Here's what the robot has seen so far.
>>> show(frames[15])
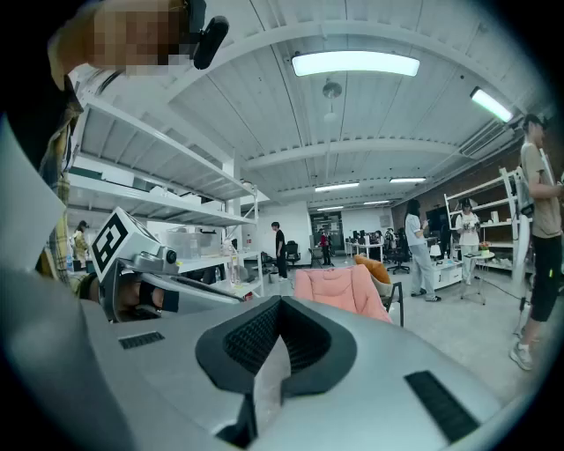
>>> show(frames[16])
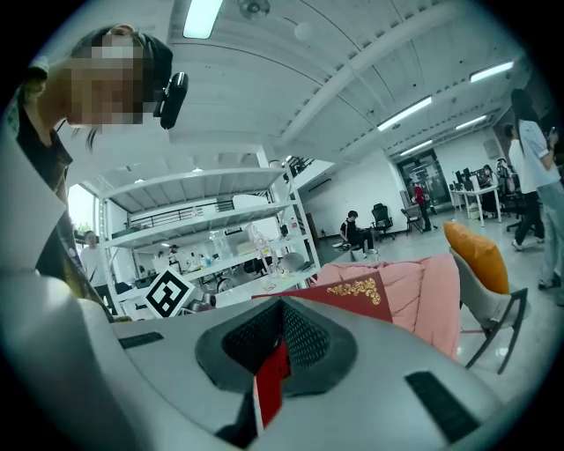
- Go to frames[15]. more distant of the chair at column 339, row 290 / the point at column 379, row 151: the point at column 379, row 151
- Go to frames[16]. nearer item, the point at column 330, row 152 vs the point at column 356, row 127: the point at column 356, row 127
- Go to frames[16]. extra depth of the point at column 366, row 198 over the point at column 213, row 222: 9.2 feet
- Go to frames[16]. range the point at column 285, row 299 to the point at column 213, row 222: 4.3 feet
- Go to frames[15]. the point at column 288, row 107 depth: 4.8 feet
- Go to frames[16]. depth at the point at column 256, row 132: 6.5 feet
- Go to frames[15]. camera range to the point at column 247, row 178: 9.5 feet
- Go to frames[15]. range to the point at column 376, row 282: 3.5 feet
